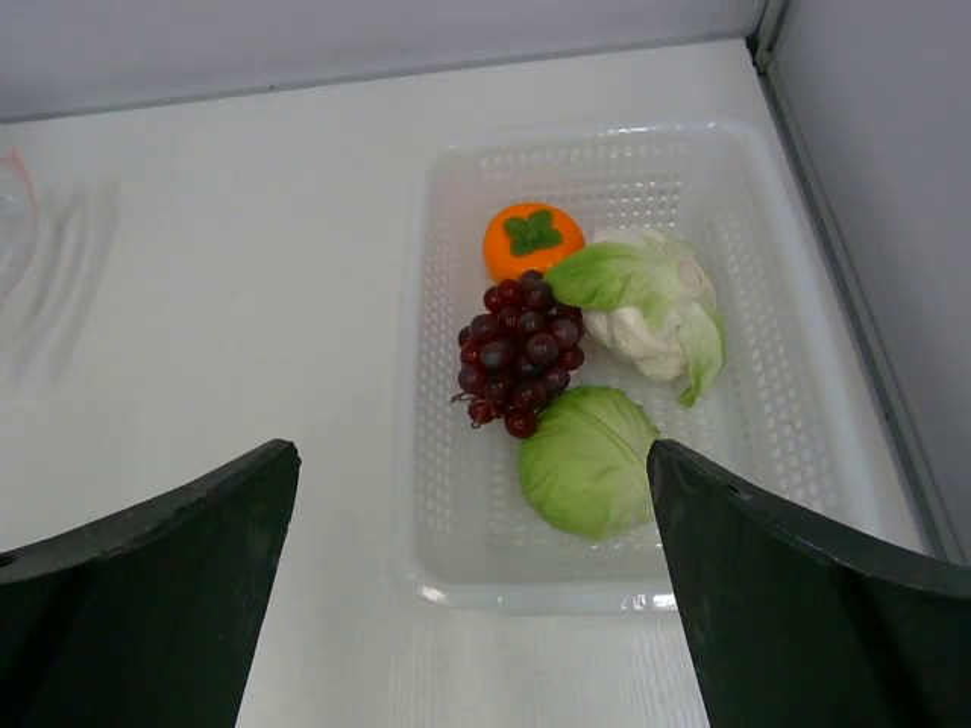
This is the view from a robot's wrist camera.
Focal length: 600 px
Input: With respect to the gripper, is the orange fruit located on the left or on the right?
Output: Right
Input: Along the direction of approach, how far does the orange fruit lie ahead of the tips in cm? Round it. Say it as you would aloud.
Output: Thirty centimetres
